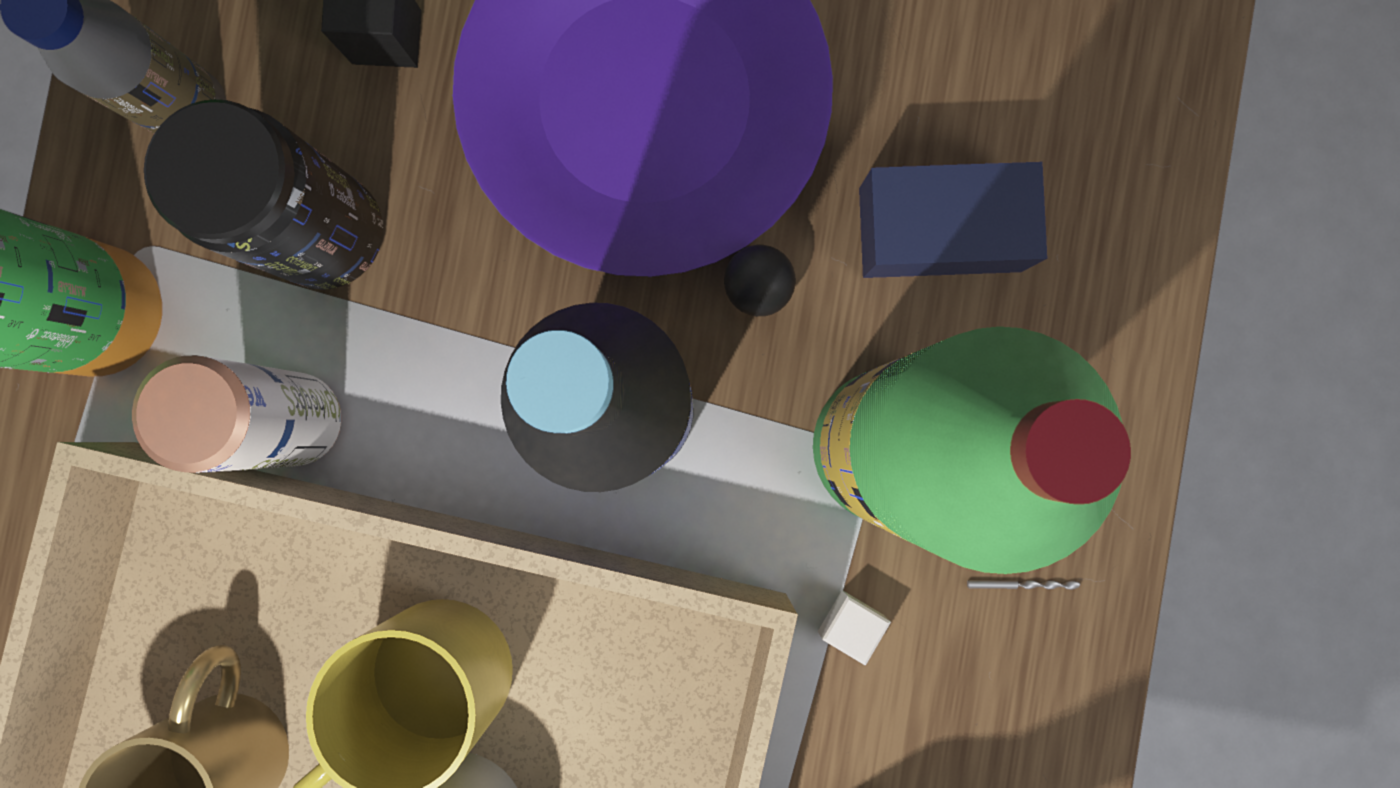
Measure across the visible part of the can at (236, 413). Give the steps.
Physical size ≈ 4.9 cm
Edges: (236, 362), (236, 469)
Apparent size = 469 − 362 = 107 px
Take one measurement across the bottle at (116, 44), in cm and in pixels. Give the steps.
Physical size ≈ 4.4 cm
Edges: (82, 92), (136, 18)
Apparent size = √((136 − 82)² + (92 − 18)²) = 92 px
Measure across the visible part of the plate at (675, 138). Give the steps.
Physical size ≈ 20.3 cm
Edges: (460, 138), (825, 138)
Apparent size = 825 − 460 = 365 px
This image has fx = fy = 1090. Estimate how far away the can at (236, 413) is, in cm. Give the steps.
Depth = focal length × physical size / apparent size = 1090 × 4.9 / 107 = 49.9 cm
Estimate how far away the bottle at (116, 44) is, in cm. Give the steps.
Depth = focal length × physical size / apparent size = 1090 × 4.4 / 92 = 52.1 cm
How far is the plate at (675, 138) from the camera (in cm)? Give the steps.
Depth = focal length × physical size / apparent size = 1090 × 20.3 / 365 = 60.6 cm
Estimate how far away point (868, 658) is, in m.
0.590
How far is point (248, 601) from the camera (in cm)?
61.5
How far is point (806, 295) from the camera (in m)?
0.626
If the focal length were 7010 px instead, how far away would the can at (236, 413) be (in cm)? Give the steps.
Depth = focal length × physical size / apparent size = 7010 × 4.9 / 107 = 321.0 cm
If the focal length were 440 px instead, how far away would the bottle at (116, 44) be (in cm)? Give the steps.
Depth = focal length × physical size / apparent size = 440 × 4.4 / 92 = 21.0 cm
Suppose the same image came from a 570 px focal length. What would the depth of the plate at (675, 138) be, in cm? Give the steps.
Depth = focal length × physical size / apparent size = 570 × 20.3 / 365 = 31.7 cm
